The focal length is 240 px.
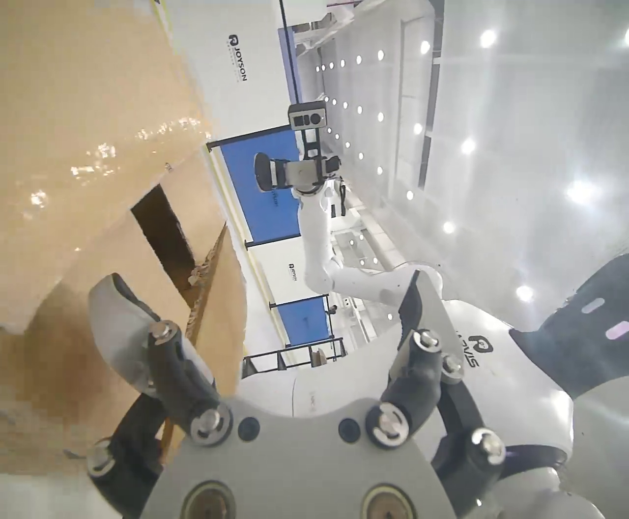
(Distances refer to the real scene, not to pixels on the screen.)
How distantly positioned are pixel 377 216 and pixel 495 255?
348.4 cm

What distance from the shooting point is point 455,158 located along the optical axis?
4.817m

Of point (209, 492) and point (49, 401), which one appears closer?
point (209, 492)

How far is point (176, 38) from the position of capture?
2043 mm

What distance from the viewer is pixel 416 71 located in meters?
4.954

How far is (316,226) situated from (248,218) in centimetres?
289.1

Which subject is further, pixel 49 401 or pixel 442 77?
pixel 442 77

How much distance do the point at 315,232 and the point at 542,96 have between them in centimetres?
513.4

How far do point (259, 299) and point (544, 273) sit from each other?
4919 millimetres

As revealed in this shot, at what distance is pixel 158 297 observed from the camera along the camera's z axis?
0.511 feet

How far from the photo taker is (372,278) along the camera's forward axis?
636 mm

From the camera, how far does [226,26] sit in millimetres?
2012

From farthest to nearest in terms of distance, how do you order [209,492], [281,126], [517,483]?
[281,126], [517,483], [209,492]

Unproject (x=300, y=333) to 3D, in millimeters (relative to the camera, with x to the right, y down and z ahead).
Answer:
(-15, 1357, 4597)

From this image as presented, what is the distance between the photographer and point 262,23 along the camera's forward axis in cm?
202.0

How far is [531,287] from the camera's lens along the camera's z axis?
4044 mm

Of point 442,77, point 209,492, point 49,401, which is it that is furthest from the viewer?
point 442,77

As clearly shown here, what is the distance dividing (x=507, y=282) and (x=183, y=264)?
5.929 meters

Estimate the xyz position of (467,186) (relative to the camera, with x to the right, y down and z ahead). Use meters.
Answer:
(3.466, -1.608, 4.753)

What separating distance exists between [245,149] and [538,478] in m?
3.104

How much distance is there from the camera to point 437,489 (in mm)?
47

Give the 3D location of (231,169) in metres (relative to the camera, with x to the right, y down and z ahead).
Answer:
(-0.849, -1.155, 2.869)

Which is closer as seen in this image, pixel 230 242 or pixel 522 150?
pixel 230 242
